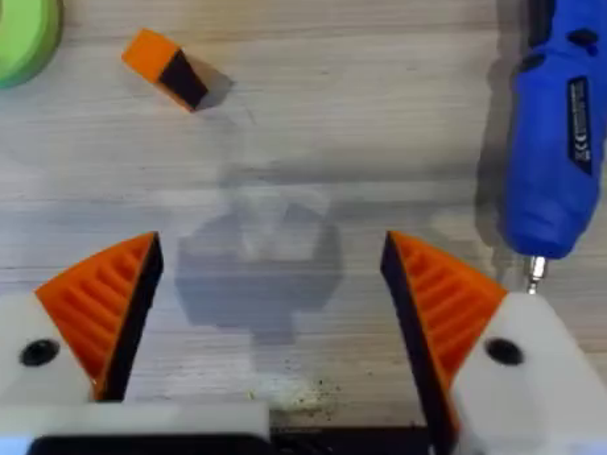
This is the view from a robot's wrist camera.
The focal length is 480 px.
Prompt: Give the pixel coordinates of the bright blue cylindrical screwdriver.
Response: <566, 115>

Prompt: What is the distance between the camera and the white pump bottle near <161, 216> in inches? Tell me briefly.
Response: This image doesn't seem to have a white pump bottle in it.

